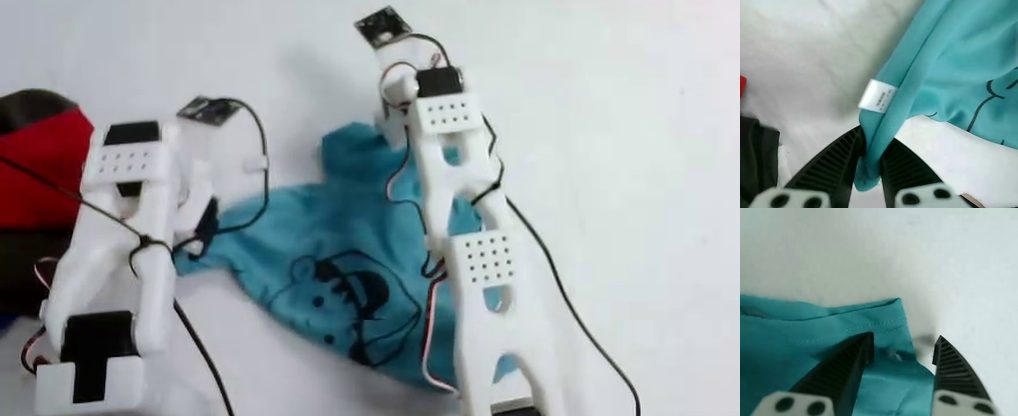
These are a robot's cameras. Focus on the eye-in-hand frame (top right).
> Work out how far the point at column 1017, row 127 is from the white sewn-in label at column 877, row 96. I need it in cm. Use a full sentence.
As the crow flies, the point at column 1017, row 127 to the white sewn-in label at column 877, row 96 is 12.2 centimetres.
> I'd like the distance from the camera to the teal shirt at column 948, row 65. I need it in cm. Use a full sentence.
Looking through the camera, the teal shirt at column 948, row 65 is about 13.1 centimetres away.
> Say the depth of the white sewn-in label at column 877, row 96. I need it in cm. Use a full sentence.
The white sewn-in label at column 877, row 96 appears at a camera distance of 10.8 centimetres.
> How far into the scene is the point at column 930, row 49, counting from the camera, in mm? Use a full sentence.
In camera coordinates, the point at column 930, row 49 has a depth of 107 millimetres.
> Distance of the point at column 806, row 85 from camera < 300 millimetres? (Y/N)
Y
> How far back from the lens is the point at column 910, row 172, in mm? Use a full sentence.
Looking through the camera, the point at column 910, row 172 is about 91 millimetres away.
